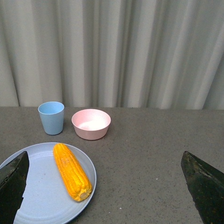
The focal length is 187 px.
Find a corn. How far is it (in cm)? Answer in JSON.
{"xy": [71, 172], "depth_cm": 38.4}
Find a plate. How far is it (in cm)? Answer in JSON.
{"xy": [38, 187], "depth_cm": 40.6}
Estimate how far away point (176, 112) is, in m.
0.69
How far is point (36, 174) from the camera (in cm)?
43.7
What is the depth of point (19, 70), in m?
0.68
